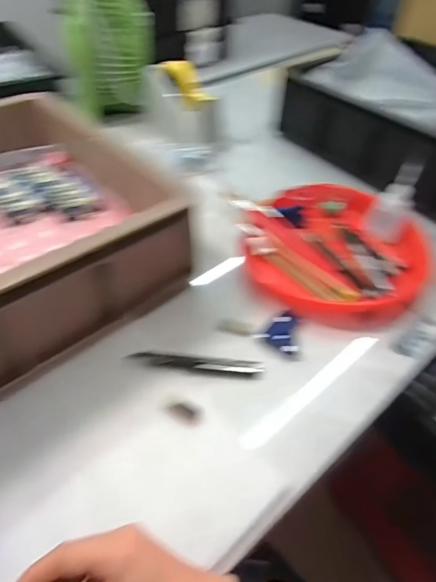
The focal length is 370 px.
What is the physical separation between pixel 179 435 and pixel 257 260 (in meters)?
0.245

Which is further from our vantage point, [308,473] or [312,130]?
[312,130]

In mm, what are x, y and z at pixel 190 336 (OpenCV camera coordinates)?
(-31, 51, 419)

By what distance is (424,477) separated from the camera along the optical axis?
51.0 centimetres

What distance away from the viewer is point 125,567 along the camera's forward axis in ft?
0.728

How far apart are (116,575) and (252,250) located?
37.6 centimetres

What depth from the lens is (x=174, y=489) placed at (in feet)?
1.046

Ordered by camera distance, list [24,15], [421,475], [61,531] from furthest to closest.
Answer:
[24,15], [421,475], [61,531]

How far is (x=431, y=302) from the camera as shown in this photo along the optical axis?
455 millimetres

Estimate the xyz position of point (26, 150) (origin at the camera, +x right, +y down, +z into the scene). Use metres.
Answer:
(-0.325, -0.237, 0.628)

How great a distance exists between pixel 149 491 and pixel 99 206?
1.307 feet

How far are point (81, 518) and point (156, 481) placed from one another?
63 mm

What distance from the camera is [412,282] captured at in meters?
0.470

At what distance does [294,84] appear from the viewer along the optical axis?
2.185 feet

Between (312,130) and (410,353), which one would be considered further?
(312,130)

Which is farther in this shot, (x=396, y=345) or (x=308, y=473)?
(x=396, y=345)

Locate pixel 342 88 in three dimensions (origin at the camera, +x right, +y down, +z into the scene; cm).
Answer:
(24.7, -40.1, 73.8)

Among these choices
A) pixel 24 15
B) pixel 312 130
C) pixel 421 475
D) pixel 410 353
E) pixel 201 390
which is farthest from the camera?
pixel 24 15

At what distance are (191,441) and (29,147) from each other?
0.552m

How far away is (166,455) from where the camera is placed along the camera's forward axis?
1.095ft

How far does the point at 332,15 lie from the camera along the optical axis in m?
2.088

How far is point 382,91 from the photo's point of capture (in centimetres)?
73.0

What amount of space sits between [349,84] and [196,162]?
367 millimetres
